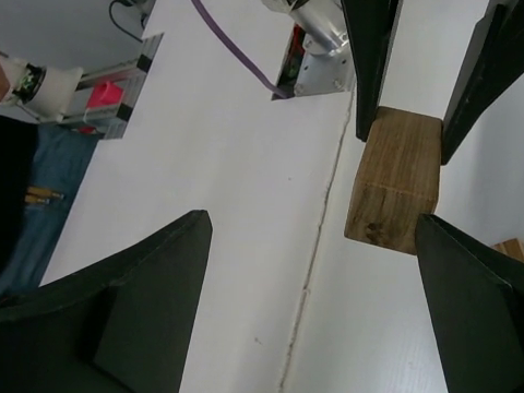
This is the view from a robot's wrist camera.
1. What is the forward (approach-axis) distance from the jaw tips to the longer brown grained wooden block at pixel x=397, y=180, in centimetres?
1.4 cm
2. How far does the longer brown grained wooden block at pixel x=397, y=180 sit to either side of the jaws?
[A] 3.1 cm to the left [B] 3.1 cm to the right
[B] 3.1 cm to the right
